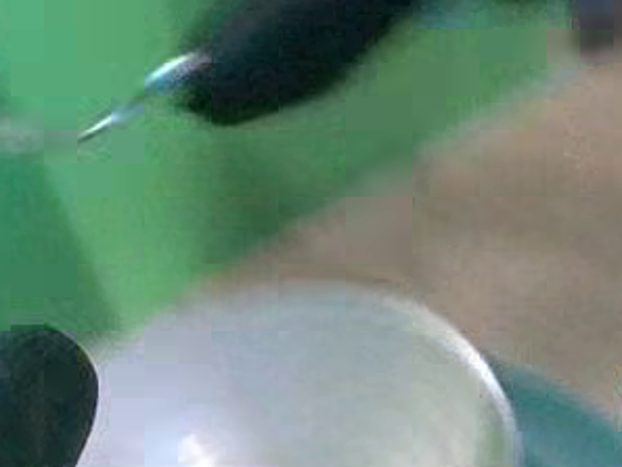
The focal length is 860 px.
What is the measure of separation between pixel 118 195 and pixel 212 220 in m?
0.053

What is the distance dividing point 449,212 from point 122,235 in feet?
0.521

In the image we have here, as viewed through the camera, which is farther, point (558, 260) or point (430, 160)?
point (430, 160)

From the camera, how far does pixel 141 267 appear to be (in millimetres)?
415

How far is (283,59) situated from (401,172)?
11.57 inches

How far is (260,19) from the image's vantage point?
0.563ft

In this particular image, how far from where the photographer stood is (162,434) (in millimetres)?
284

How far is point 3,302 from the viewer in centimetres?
38.1

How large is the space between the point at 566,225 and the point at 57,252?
0.233 m

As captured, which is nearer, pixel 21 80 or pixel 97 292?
pixel 21 80

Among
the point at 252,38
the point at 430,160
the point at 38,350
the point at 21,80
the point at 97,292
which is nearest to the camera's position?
the point at 38,350

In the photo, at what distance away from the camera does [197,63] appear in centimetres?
17.8

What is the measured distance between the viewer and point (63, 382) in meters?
0.092

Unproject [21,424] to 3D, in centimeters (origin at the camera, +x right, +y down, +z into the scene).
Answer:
(-2.7, 1.8, 7.8)

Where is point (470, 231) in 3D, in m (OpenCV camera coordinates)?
(0.075, 0.000, 0.407)

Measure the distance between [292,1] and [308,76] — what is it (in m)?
0.015

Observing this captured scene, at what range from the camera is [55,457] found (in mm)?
88

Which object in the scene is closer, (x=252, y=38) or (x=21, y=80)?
(x=252, y=38)

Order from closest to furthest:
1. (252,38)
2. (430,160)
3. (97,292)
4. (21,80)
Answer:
1. (252,38)
2. (21,80)
3. (97,292)
4. (430,160)

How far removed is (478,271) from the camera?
382mm

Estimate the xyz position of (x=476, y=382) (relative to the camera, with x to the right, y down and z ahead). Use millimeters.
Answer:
(46, 42, 239)

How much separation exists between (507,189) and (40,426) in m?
0.368

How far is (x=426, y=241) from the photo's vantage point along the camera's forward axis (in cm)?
40.9
